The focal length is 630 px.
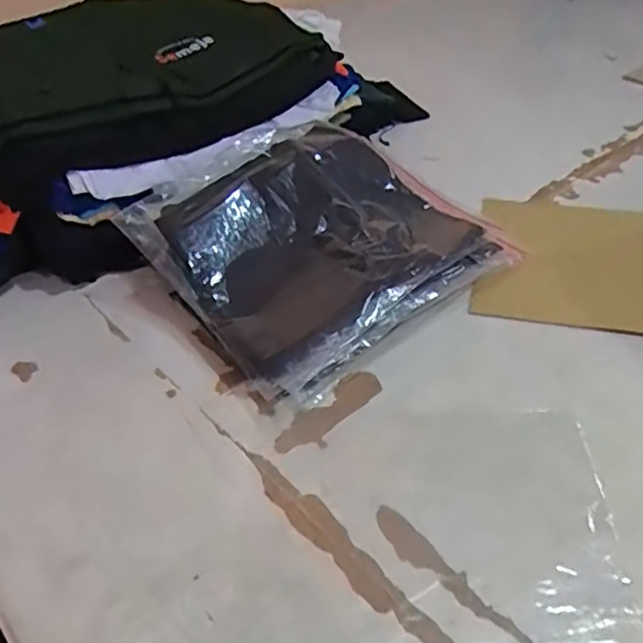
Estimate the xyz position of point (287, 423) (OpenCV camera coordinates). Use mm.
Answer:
(-32, 96, 595)

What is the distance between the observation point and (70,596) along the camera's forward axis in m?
0.473

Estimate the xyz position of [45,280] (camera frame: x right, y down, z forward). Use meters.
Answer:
(-0.328, -0.049, 0.754)

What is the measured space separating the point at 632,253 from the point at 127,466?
61.8 centimetres

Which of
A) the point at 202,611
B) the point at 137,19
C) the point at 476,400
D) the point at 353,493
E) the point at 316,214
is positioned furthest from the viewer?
the point at 137,19

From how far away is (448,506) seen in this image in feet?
1.698

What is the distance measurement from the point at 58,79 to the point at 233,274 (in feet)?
1.567

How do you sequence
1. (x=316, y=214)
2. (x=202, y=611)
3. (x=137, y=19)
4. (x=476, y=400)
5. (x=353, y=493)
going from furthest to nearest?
(x=137, y=19) > (x=316, y=214) > (x=476, y=400) > (x=353, y=493) > (x=202, y=611)

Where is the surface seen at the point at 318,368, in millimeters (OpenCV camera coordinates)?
(-3, 45, 605)

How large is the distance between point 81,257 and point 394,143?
0.550 metres

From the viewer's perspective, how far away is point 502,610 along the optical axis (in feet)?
1.504

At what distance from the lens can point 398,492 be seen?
0.530 m

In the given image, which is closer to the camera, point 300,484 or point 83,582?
point 83,582

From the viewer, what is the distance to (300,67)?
895mm

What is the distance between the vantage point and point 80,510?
0.528 meters

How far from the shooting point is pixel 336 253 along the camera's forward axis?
0.656 meters

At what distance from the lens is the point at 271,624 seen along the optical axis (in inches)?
17.87

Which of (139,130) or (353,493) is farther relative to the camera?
(139,130)

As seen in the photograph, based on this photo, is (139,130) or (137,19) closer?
(139,130)

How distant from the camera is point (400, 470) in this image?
545 millimetres

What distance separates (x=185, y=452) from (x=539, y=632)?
32.1cm

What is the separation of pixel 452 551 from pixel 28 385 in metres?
0.438

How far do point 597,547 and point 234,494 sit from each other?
0.964 feet
